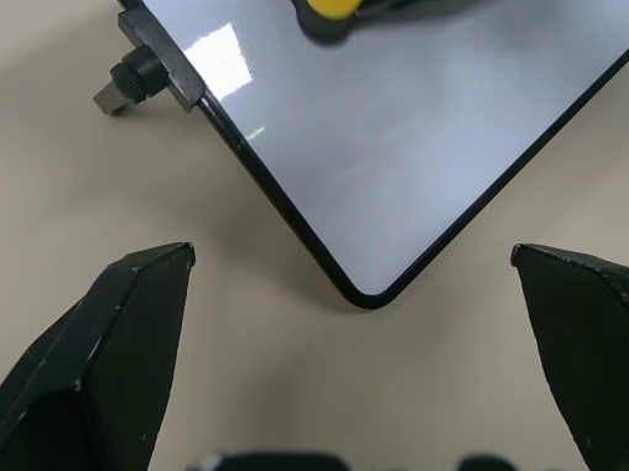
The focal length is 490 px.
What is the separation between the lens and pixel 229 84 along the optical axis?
0.427 ft

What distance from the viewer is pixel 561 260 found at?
88mm

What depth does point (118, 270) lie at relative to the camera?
0.256 ft

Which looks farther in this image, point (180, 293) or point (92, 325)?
point (180, 293)

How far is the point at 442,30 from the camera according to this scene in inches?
6.04

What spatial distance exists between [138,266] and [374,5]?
0.327 feet

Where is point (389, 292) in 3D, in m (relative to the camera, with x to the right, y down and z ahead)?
(0.022, 0.017, 0.145)

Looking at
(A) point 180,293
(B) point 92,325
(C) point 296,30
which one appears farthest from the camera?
(C) point 296,30

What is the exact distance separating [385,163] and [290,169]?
3.0 cm

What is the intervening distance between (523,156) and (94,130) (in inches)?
5.78

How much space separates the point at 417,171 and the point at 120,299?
0.104 m

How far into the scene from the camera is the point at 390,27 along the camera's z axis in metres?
0.147

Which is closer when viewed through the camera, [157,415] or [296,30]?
[157,415]

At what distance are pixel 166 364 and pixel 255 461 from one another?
0.116 ft

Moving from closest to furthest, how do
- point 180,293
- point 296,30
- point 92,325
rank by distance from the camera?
point 92,325 < point 180,293 < point 296,30

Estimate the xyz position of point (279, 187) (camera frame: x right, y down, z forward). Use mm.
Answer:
(-10, -13, 133)

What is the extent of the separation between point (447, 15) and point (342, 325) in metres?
0.104

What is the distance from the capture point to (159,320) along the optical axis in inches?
3.21

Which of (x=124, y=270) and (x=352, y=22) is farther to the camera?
(x=352, y=22)

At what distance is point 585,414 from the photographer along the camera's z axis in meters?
0.079

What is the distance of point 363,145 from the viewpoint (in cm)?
14.3

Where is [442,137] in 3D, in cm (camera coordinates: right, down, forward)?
(4.1, -3.1, 15.4)

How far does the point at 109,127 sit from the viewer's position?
6.51 inches
